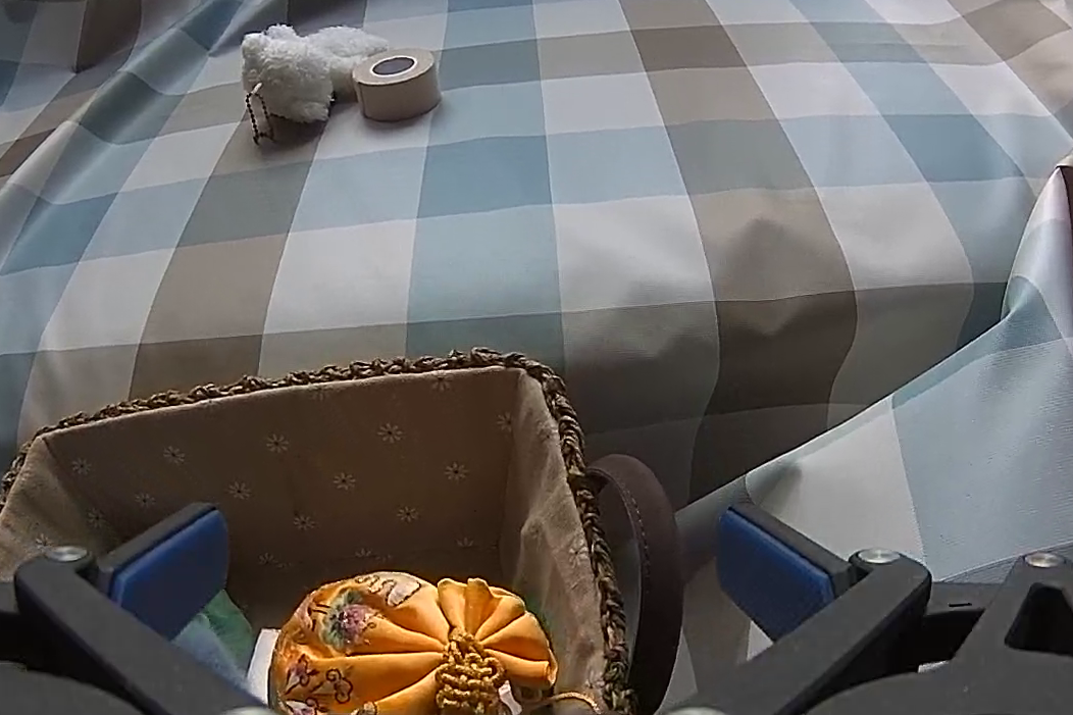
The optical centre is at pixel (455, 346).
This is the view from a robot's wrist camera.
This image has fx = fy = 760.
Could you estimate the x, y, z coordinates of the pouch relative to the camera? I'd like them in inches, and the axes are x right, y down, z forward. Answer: (-0.7, 3.3, 7.7)
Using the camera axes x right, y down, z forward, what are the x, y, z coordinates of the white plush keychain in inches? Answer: (-3.8, -5.9, 15.9)
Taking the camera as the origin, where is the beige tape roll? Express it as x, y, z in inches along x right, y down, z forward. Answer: (-1.7, -5.2, 15.8)
